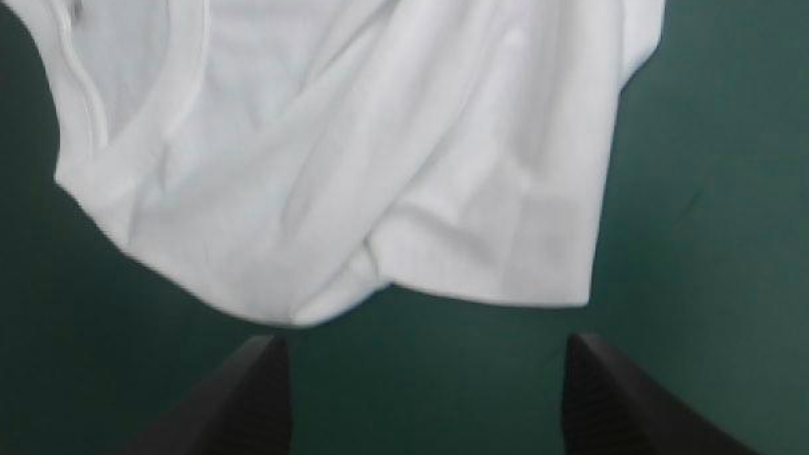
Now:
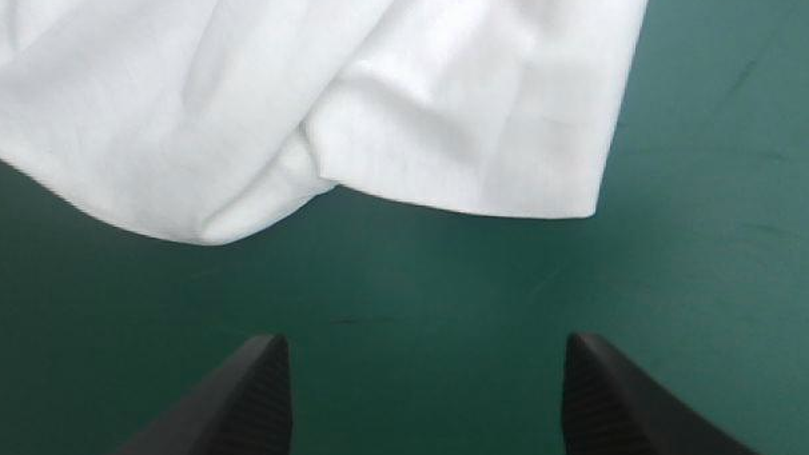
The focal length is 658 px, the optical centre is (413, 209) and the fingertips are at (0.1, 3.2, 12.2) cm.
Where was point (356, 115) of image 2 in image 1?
[405, 233]
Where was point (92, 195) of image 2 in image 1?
[214, 290]
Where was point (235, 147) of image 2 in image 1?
[318, 255]
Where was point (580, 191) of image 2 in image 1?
[574, 285]
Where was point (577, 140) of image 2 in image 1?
[568, 249]
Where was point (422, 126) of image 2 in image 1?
[453, 240]
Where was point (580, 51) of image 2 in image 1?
[564, 187]
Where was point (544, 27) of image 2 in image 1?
[536, 173]
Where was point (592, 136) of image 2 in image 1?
[579, 246]
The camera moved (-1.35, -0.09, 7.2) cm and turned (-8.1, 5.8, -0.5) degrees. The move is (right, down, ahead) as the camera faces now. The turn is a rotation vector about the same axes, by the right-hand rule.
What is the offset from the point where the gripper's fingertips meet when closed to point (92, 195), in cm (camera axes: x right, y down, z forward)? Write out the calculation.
Match in image 1: (214, 290)
Lens distortion: small
Corrected for the turn = (214, 290) rotated by (8.1, -5.8, 0.5) degrees = (140, 196)
Shift in x = 140 - 92 = 48 px
Pixels from centre = 140 - 413 = -273 px
Depth = (focal length × move right - pixels from centre × move ahead) / shift = (658 × (-1.35) - (-273) × 7.2) / 48 = (-888.3 - (-1965.6)) / 48 = 1077.3 / 48 = 22.4 cm
Right of the camera = (x - centre x) × depth / focal length = (92 - 413) × 22.4 / 658 = -10.9 cm
Down from the camera = (y - centre y) × depth / focal length = (195 - 209) × 22.4 / 658 = -0.5 cm
Offset = (right, down, depth) - fingertips = (-10.9, -0.5, 22.4) - (0.1, 3.2, 12.2) = (-11.0, -3.7, 10.2) cm
Between the fingers? no
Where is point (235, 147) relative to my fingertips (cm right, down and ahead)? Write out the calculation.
Match in image 1: (318, 255)
Lens distortion: small, but the parallax is too slight for a reliable depth
Depth ≈ 21.0 cm
Right of the camera = (x - centre x) × depth / focal length = (235 - 413) × 21.0 / 658 = -5.7 cm
Down from the camera = (y - centre y) × depth / focal length = (147 - 209) × 21.0 / 658 = -2.0 cm
Offset = (right, down, depth) - fingertips = (-5.7, -2.0, 21.0) - (0.1, 3.2, 12.2) = (-5.8, -5.2, 8.8) cm
Between the fingers? no
